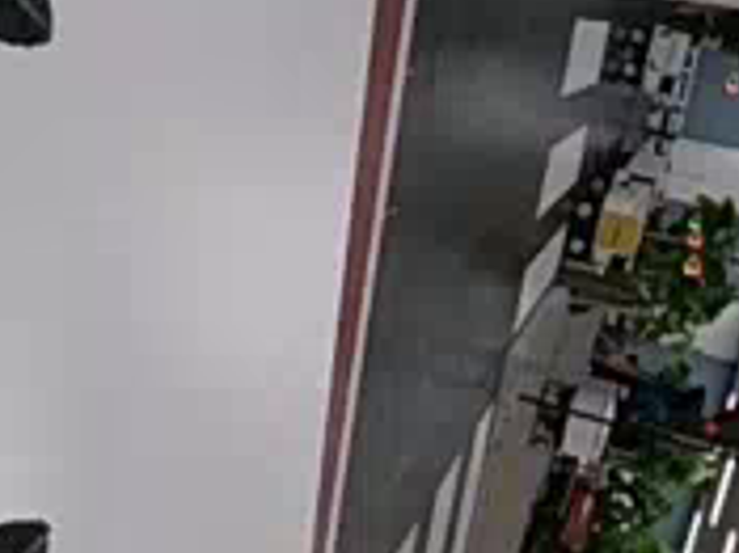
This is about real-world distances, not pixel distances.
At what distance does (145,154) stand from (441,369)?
4.443 metres

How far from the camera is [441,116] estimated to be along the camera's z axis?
150.59 inches

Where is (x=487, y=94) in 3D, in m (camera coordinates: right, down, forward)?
(0.578, -0.881, 4.424)

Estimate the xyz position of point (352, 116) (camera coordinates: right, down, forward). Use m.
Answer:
(-0.010, -0.100, 0.573)

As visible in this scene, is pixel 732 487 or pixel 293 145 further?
pixel 732 487

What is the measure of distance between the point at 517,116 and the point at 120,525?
491.6 cm

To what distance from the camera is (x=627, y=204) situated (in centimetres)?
824.6

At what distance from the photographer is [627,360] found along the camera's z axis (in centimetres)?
882.5

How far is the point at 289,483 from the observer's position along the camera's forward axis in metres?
0.616

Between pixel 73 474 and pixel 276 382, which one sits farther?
pixel 276 382

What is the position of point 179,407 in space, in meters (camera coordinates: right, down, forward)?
(-0.091, 0.063, 0.447)

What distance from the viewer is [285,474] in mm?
606

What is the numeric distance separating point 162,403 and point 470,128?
3983mm

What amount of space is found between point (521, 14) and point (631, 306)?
176.88 inches

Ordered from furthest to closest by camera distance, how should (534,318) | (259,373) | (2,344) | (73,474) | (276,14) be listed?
(534,318)
(259,373)
(276,14)
(73,474)
(2,344)

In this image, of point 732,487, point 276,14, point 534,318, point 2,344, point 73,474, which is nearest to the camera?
point 2,344

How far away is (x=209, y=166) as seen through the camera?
419 millimetres

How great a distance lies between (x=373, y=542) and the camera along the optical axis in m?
4.324

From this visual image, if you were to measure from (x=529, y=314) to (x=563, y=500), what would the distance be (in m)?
2.666

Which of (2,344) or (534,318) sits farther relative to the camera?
(534,318)

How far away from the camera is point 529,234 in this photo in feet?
20.868

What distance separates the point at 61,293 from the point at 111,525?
0.128 metres

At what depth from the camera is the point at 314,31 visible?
0.491 m
